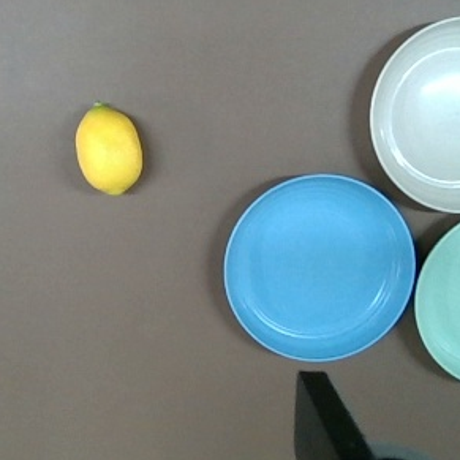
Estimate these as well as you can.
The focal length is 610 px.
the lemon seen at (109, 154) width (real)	6.2 centimeters
